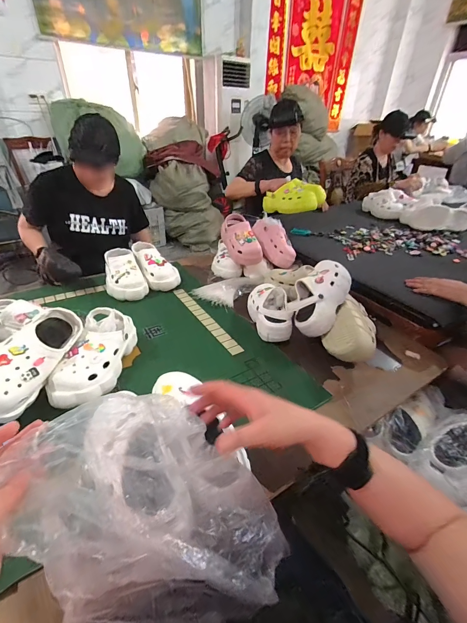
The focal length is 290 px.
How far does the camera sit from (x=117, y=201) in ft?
4.457

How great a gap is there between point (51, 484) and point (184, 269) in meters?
0.969

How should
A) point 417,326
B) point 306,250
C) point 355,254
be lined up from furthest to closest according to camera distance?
point 306,250
point 355,254
point 417,326

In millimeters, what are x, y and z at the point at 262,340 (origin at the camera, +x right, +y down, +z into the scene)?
(85, 83, 836)

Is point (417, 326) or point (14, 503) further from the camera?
point (417, 326)

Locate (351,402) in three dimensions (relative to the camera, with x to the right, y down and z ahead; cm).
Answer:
(26.8, 20.5, 66.0)

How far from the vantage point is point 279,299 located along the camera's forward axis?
0.880 metres

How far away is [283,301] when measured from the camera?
2.900ft

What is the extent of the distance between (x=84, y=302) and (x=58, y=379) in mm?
417

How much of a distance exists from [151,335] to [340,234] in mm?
1036

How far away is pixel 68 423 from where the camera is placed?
311 millimetres

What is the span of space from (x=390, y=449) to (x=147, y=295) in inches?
33.20

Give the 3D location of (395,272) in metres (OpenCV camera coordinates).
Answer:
(0.666, -0.161, 1.199)

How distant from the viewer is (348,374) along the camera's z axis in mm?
723

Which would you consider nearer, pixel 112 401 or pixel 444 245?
pixel 112 401

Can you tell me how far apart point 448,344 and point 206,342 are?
2.851ft

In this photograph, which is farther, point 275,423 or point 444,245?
point 444,245

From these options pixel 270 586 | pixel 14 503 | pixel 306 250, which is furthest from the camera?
pixel 306 250

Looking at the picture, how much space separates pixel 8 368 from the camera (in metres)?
0.536

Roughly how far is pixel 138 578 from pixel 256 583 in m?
0.148

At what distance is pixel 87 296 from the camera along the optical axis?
99.7 cm

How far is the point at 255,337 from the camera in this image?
849 millimetres

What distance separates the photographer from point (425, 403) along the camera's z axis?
782 millimetres
